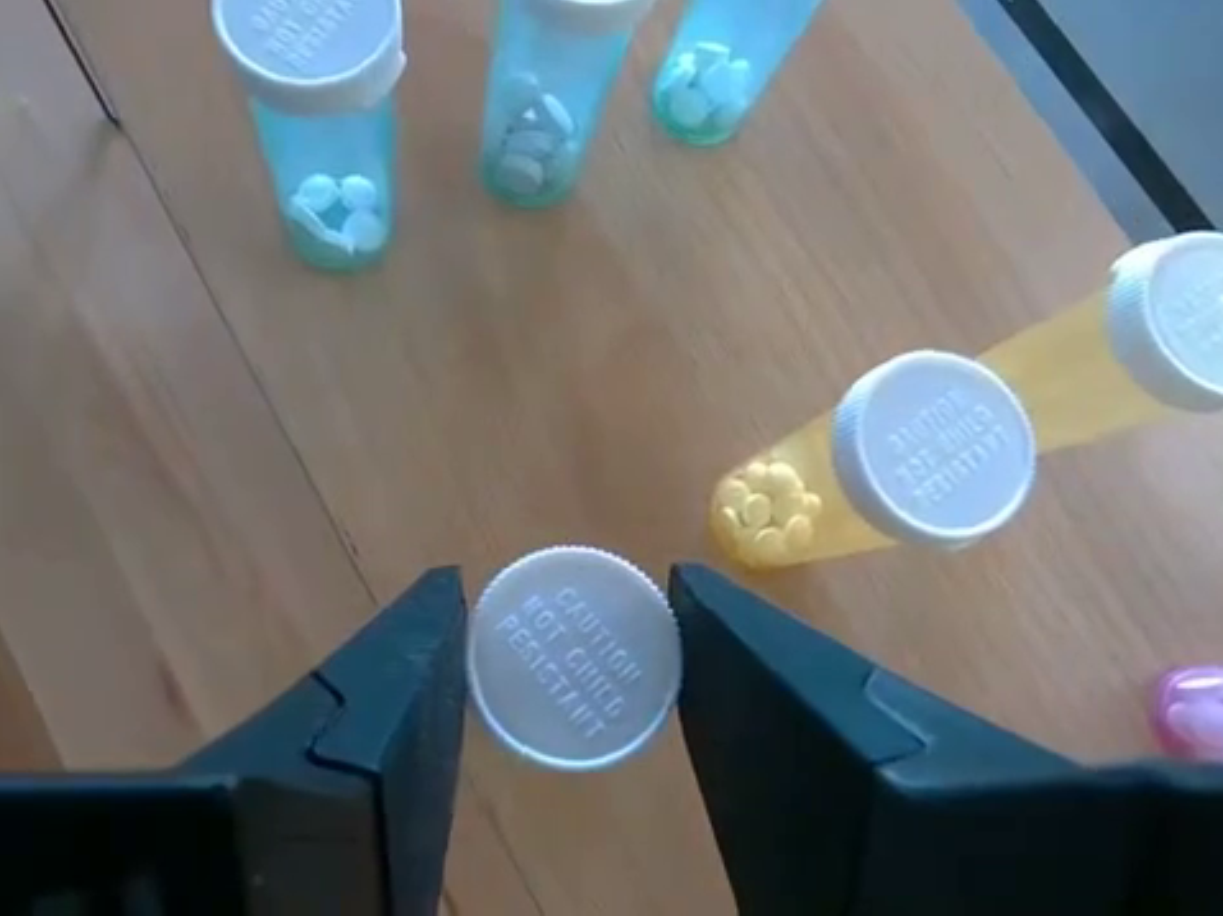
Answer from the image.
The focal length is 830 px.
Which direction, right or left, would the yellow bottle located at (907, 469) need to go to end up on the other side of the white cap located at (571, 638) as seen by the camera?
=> left
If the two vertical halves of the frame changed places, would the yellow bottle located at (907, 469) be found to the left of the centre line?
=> yes
